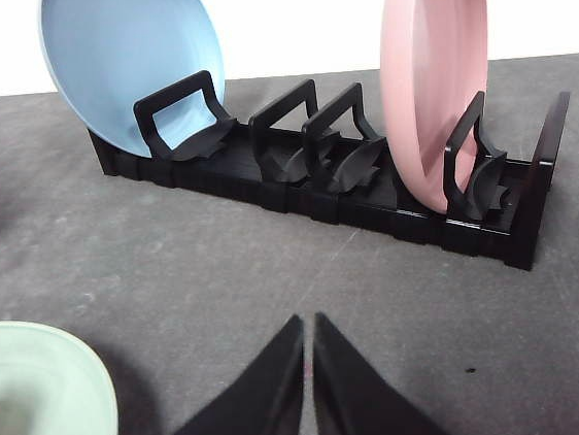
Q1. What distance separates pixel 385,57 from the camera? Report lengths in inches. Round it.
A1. 10 inches

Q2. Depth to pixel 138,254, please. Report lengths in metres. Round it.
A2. 0.36 metres

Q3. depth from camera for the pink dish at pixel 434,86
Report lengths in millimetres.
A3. 361 millimetres

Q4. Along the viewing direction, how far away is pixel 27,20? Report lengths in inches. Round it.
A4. 27 inches

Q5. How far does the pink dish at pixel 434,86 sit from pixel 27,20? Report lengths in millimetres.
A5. 625 millimetres

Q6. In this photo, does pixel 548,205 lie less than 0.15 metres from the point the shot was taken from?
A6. nope

